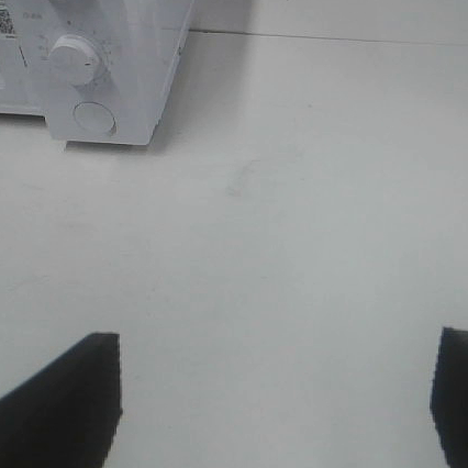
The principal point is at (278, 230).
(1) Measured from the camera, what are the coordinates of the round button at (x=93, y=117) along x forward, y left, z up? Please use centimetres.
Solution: (49.8, 16.6, 10.0)
